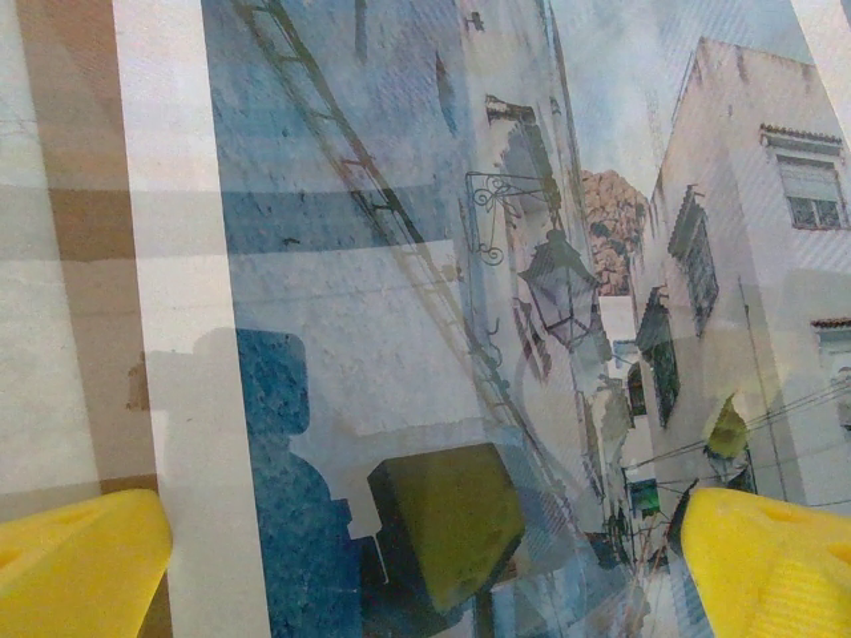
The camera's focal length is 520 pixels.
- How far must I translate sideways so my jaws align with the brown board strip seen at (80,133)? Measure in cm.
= left: 6.4
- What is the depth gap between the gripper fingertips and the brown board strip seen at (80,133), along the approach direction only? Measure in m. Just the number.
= 0.034
